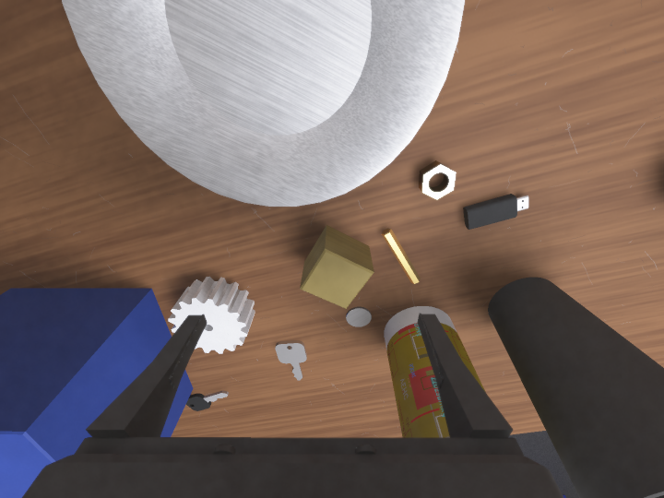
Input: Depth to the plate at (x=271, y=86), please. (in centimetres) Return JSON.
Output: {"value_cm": 13.1}
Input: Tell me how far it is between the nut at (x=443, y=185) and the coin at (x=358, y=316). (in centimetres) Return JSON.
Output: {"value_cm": 10.5}
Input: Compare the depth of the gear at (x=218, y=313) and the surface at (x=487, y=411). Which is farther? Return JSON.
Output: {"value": "gear at (x=218, y=313)"}
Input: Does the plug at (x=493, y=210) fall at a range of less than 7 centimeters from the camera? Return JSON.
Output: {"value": false}
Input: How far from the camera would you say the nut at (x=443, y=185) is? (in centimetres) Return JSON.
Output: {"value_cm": 15.3}
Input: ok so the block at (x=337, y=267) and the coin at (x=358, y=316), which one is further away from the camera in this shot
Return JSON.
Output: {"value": "coin"}
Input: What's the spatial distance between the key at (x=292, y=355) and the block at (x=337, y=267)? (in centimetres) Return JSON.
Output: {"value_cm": 11.0}
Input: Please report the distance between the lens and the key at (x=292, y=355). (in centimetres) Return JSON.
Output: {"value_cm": 22.5}
